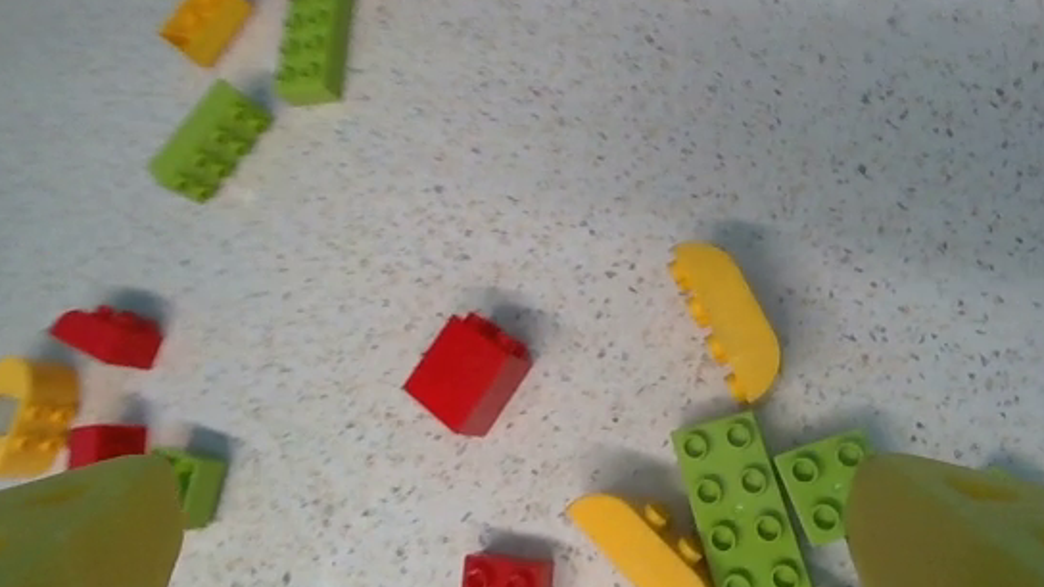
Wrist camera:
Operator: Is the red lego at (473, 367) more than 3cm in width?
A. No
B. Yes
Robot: B
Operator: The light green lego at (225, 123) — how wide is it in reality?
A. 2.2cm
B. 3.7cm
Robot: B
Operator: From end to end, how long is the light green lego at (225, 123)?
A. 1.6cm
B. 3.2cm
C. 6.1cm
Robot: C
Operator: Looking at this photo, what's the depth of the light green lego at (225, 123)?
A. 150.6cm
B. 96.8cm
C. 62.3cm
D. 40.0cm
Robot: D
